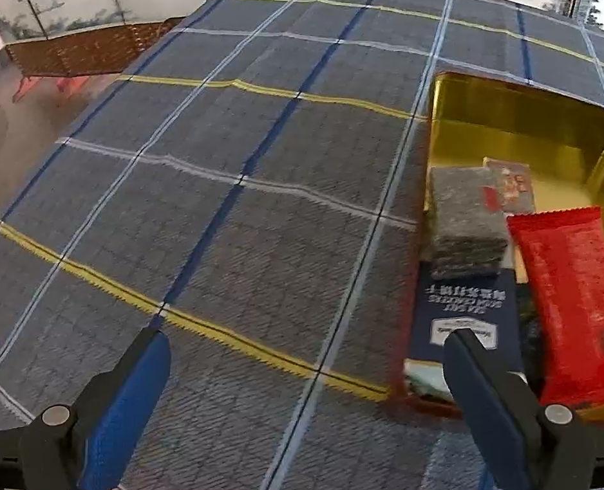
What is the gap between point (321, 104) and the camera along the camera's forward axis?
0.325 metres

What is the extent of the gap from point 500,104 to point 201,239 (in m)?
0.246

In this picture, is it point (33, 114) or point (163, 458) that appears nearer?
point (163, 458)

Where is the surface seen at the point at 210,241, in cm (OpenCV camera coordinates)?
(-6.0, -0.2, 25.6)

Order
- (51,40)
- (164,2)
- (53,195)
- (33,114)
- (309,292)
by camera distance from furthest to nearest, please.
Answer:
(33,114), (51,40), (164,2), (53,195), (309,292)

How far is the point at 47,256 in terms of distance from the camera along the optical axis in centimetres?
26.3

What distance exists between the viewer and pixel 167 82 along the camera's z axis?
375 mm

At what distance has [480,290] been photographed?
0.568 ft

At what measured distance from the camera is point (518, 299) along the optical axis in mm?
176

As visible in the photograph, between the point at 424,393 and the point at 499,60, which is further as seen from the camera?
the point at 499,60

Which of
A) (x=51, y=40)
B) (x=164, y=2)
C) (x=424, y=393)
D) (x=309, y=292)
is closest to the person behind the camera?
(x=424, y=393)

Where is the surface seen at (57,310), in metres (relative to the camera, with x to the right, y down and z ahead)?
(-0.169, 0.048, 0.236)

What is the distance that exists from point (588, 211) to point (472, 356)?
15.2cm

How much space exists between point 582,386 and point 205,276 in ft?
0.705

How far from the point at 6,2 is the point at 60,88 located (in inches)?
22.42

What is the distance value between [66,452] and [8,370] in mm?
222

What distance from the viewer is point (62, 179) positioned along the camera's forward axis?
310mm

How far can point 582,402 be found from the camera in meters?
0.130

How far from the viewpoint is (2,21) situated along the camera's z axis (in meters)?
1.308

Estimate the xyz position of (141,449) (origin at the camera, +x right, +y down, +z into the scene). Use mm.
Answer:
(-86, 111, 181)

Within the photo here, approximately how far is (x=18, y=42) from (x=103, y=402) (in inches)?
85.79

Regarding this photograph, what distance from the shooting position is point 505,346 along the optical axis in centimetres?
15.1
